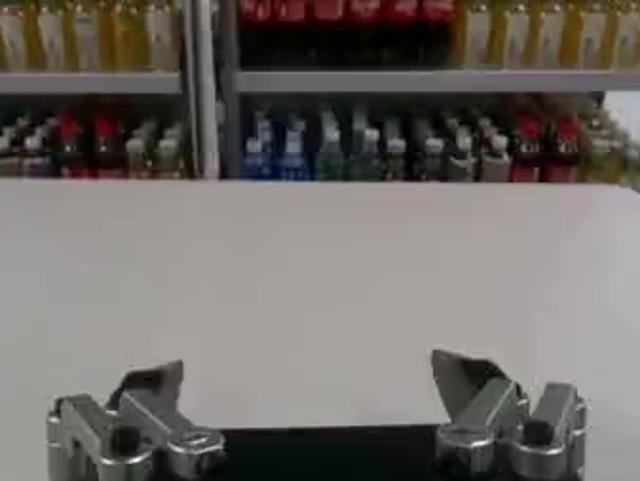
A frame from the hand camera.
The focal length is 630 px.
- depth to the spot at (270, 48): 126 cm
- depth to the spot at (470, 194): 59 cm
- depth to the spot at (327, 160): 133 cm
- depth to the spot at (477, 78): 125 cm
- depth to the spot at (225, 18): 118 cm
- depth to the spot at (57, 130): 137 cm
